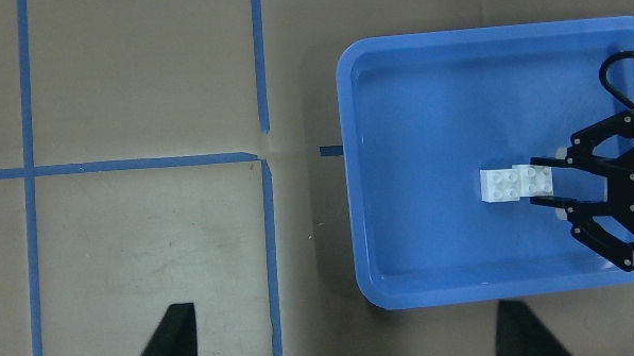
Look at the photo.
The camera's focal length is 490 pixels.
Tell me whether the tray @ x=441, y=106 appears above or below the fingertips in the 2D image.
above
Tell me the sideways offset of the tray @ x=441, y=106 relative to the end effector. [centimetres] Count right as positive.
12.1
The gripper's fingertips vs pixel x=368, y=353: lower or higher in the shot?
higher
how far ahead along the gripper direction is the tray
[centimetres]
36.1
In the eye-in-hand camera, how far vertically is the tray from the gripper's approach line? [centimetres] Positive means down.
-4.2
